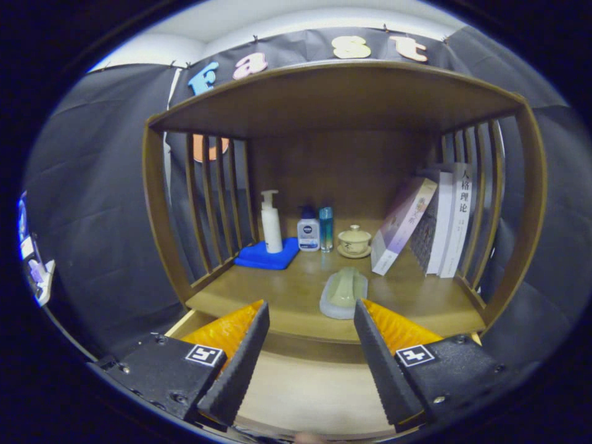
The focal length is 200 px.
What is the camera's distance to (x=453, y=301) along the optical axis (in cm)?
24.6

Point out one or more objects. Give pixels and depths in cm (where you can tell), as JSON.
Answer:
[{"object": "clear dish", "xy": [343, 291]}, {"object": "shelf overhead", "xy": [338, 92], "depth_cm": 21.9}, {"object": "blue cloth", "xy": [267, 255], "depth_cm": 48.6}, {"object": "lidded teacup", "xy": [354, 242], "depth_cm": 45.3}, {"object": "white pump bottle", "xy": [271, 222], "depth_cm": 50.7}, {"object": "brown countertop", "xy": [295, 289], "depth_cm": 36.7}]

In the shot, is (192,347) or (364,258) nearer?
(192,347)

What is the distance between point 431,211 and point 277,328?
374 mm

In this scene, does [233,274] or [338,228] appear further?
[338,228]

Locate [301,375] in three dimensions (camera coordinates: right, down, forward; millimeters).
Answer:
(2, 310, 256)

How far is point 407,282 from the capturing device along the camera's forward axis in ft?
1.119

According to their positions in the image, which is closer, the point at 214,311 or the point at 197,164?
the point at 214,311

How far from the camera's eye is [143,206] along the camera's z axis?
866 mm

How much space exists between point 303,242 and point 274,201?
15.7cm

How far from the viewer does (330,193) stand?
0.521 meters

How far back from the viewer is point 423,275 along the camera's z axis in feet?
1.153

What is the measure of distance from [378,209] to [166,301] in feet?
4.149

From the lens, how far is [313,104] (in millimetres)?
270

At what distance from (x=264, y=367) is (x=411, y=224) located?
420 mm

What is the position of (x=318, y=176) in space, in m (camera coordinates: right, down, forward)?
(0.057, -0.139, 0.516)

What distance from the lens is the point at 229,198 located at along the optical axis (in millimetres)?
502

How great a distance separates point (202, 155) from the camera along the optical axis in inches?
15.11
